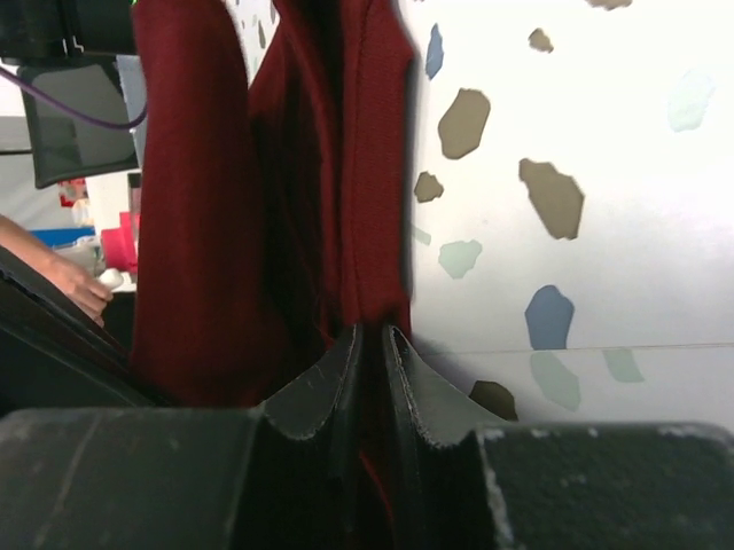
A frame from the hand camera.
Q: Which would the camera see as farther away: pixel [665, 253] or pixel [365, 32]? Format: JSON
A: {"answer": "pixel [365, 32]"}
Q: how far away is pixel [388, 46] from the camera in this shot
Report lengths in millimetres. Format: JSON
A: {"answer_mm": 119}
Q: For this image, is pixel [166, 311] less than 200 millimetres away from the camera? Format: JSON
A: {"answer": true}
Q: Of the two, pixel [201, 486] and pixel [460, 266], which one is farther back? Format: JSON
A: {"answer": "pixel [460, 266]"}
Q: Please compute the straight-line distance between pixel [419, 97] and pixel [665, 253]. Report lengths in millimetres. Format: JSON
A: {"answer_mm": 74}
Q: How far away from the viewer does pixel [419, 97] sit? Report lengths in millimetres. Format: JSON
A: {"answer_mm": 120}
